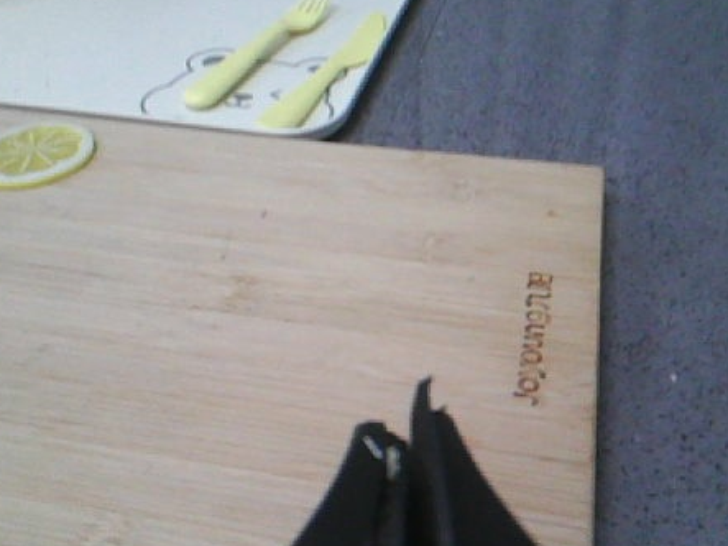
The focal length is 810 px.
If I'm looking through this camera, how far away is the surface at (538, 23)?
approx. 22.0 inches

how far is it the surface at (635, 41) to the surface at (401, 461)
approx. 19.6 inches

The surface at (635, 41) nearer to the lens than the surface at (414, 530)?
no

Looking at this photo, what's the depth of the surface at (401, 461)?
approx. 3.9 inches

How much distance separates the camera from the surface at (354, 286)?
approx. 13.0 inches

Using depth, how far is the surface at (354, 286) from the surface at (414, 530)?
approx. 9.3 inches

